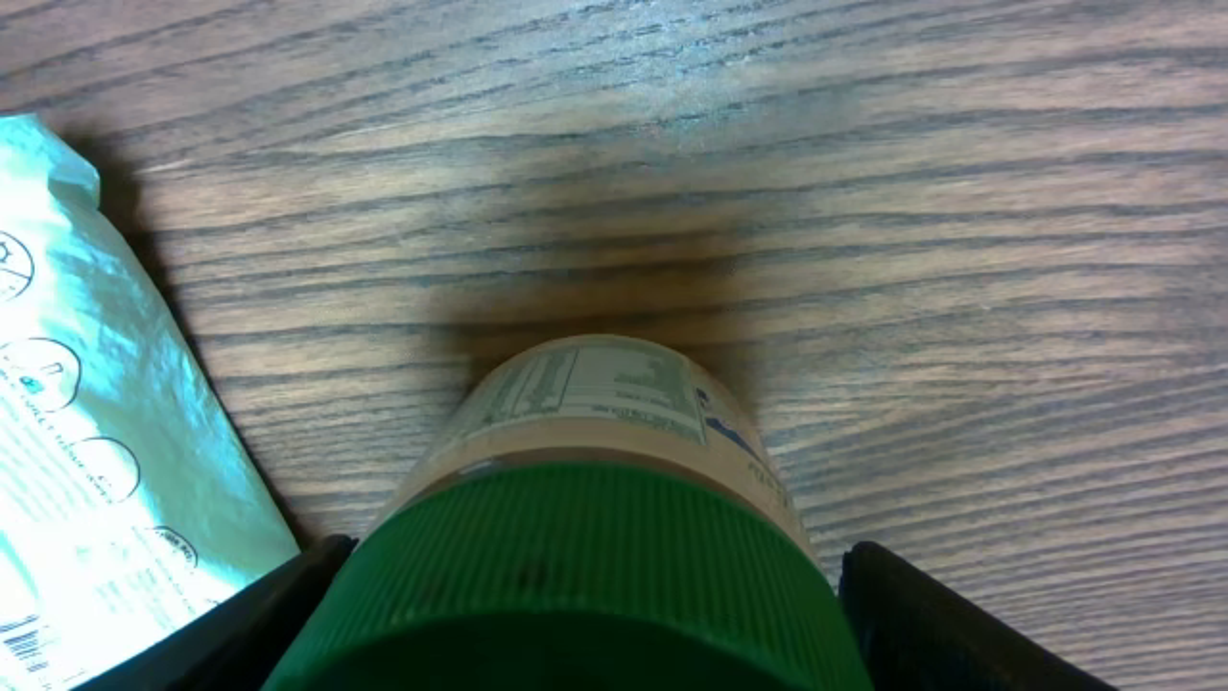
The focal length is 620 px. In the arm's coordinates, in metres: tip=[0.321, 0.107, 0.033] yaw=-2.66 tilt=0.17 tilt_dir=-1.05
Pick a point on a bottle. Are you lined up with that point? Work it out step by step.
Bottle: at (597, 411)
Where the gripper would land: (610, 456)
Offset right in the image ≈ -0.001 m
Offset up in the image ≈ 0.026 m
Image right, in the arm's axes = (cos(yaw), sin(yaw)) = (cos(-2.66), sin(-2.66)) = (-0.886, -0.463)
Image up, in the arm's axes = (-sin(yaw), cos(yaw)) = (0.463, -0.886)
Move = offset right · image right + offset up · image up = -0.001 · (-0.886, -0.463) + 0.026 · (0.463, -0.886) = (0.013, -0.023) m
New position = tip + move = (0.321, 0.107) + (0.013, -0.023) = (0.334, 0.084) m
Length of the move = √(0.013² + (-0.023)²) = 0.026 m
Lined up (within 0.02 m)? 0.026 ≥ 0.02, so no
